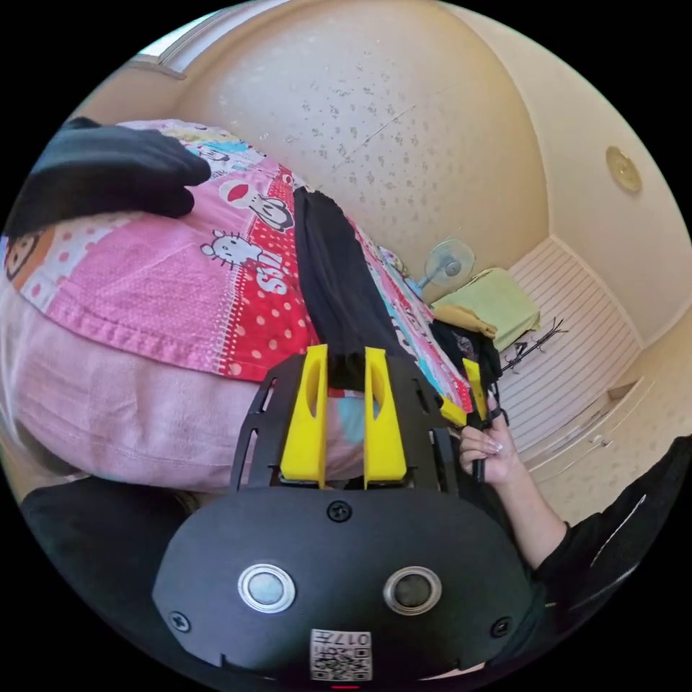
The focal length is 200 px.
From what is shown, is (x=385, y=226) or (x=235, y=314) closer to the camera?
(x=235, y=314)

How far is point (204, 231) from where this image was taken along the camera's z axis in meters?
0.145

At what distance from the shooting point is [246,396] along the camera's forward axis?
0.364 ft

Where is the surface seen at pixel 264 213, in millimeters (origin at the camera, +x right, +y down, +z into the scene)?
(-150, -250, 297)

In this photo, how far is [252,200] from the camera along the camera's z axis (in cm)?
28.8

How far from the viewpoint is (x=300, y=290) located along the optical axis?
0.673 ft

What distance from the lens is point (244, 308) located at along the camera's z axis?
132 mm

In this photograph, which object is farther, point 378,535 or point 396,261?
point 396,261

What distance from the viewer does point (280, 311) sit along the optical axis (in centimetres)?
16.0

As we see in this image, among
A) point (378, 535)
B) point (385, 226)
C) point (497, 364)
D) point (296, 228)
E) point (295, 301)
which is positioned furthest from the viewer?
point (385, 226)

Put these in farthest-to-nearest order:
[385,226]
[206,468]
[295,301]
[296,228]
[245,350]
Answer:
1. [385,226]
2. [296,228]
3. [295,301]
4. [245,350]
5. [206,468]

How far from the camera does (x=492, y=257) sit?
5.332ft

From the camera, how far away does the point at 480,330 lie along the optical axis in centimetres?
77.5

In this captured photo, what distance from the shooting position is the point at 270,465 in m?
0.063

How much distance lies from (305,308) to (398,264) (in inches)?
53.99

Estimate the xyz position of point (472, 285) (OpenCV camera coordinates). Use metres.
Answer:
(1.283, -0.701, 1.822)

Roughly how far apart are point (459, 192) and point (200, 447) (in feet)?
6.042

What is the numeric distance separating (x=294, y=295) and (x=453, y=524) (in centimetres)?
19.6

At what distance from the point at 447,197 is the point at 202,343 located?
173.5 centimetres

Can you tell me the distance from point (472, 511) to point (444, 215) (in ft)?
5.828

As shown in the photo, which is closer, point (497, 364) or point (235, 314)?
point (235, 314)

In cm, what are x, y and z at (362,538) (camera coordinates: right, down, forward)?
(0.4, 4.7, 3.9)
